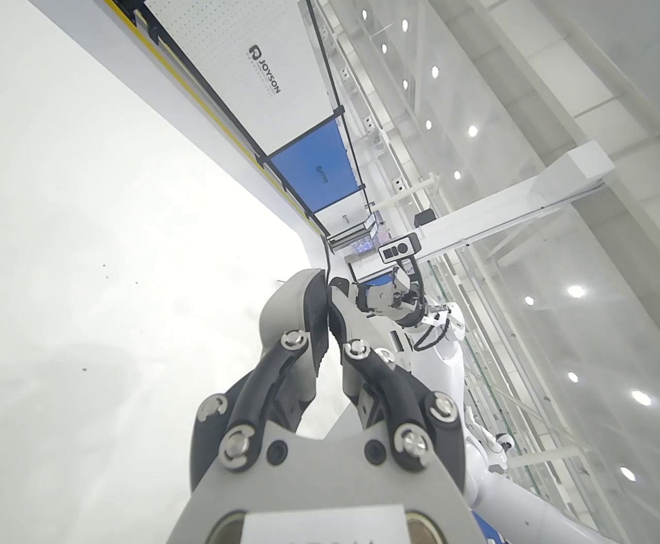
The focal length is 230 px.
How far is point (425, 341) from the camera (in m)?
0.42
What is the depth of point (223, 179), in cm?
47.3
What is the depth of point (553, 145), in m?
3.28
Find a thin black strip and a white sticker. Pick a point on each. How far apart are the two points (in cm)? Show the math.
Thin black strip: at (337, 112), depth ~ 220.8 cm
White sticker: at (363, 524), depth ~ 5.1 cm
Difference in the image plane ~ 174.2 cm
Depth difference = 220.8 - 5.1 = 215.7 cm
Distance = sqrt(difference in the image plane**2 + depth difference**2) = sqrt(174.2**2 + 215.7**2) = 277.3 cm
